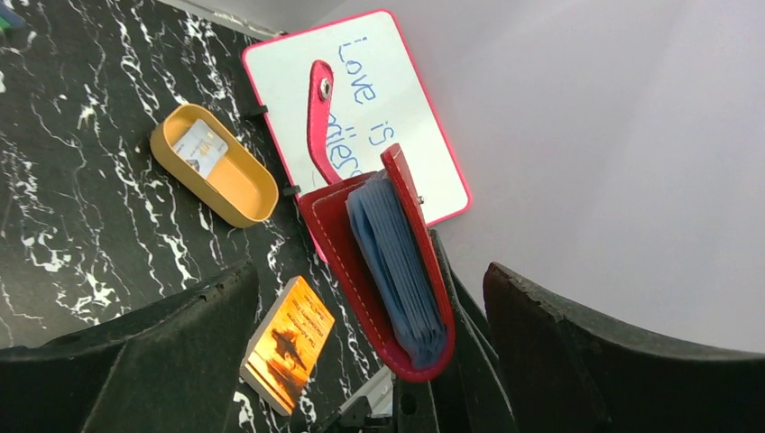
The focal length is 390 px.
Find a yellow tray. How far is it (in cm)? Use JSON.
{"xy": [237, 189], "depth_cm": 60.1}
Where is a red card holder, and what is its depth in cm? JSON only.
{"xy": [322, 203], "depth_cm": 13.0}
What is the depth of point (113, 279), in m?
0.421
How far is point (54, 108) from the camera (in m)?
0.428
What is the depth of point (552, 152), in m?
0.664
